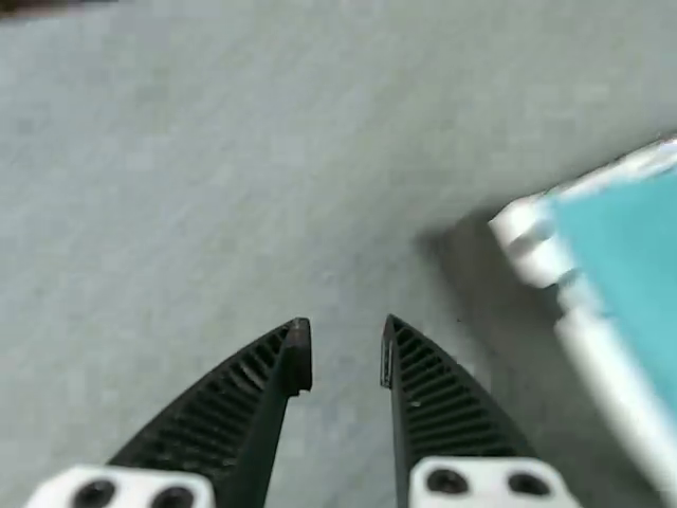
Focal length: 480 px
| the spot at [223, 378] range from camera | 11 cm |
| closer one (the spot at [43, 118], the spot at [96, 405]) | the spot at [96, 405] |
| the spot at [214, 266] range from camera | 22 cm |
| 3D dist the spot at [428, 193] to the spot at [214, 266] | 11 cm |
